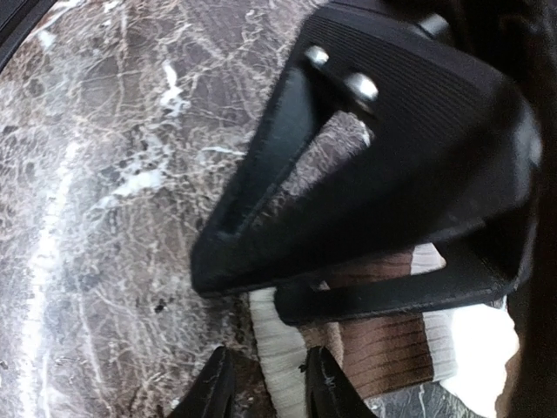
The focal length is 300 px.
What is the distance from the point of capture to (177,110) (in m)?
0.119

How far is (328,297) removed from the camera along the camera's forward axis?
0.094 metres

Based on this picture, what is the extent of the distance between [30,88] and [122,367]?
0.116 m

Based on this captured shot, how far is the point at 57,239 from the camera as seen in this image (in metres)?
0.084

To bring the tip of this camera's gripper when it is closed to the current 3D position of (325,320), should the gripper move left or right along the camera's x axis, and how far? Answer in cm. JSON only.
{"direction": "right", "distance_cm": 1.8}

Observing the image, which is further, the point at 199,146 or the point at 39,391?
the point at 199,146

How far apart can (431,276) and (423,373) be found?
8.0 centimetres

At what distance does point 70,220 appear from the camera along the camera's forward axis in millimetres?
88

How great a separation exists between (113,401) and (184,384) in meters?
0.026

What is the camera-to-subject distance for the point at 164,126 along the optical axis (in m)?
0.114

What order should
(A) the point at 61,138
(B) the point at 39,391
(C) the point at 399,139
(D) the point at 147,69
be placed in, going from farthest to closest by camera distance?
(D) the point at 147,69
(A) the point at 61,138
(B) the point at 39,391
(C) the point at 399,139

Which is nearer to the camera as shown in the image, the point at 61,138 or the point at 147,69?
the point at 61,138

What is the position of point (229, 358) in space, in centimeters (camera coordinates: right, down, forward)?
(-1.4, 5.1, 9.2)

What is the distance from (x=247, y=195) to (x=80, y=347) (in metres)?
0.074

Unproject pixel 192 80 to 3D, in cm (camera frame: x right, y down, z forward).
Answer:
(-3.6, -6.0, 12.7)

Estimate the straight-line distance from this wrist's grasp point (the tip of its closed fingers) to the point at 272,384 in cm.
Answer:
1.5

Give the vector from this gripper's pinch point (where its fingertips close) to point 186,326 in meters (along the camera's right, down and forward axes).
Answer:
(-0.029, -0.011, 0.001)

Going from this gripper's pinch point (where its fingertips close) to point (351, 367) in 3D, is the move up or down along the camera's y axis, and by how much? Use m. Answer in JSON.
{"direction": "down", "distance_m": 0.019}

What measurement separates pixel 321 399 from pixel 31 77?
0.162 m

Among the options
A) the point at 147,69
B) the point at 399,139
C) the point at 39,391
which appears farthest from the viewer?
the point at 147,69

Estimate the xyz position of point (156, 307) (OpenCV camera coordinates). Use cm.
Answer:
(-3.9, 3.3, 9.3)

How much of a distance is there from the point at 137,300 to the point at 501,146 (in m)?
0.103

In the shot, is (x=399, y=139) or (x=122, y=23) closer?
(x=399, y=139)

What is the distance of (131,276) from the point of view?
0.092m

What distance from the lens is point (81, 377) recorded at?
0.073 meters

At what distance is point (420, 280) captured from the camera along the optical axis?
79mm

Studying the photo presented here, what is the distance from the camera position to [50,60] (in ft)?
0.321
